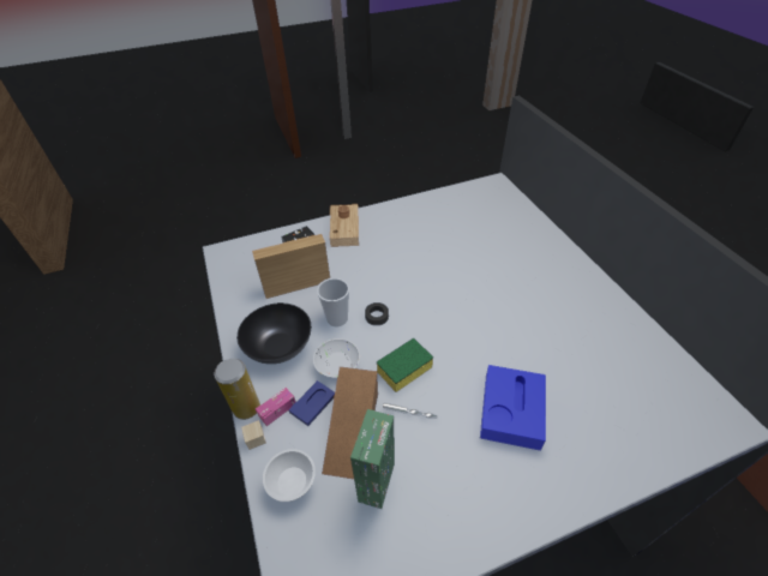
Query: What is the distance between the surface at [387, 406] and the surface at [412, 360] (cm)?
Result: 10.3 centimeters
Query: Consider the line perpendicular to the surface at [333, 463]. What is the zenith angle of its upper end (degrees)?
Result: 25°
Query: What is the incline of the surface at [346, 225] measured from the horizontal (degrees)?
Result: 1°
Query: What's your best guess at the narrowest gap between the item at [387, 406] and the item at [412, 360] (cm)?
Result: 3.0 centimeters
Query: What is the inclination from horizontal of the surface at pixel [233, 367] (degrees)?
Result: 0°
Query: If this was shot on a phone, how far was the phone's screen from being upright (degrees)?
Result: 46°
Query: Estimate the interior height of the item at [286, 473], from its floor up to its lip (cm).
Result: 3.0 centimeters
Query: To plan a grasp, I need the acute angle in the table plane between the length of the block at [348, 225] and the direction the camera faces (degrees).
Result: 2°
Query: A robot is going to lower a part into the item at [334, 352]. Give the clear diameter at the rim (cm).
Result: 9.1 centimeters
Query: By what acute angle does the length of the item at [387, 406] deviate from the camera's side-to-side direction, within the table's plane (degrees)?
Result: 14°
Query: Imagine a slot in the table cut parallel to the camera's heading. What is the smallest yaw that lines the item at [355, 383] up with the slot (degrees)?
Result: 11°
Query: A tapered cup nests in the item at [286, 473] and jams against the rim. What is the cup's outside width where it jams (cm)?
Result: 7.9 centimeters
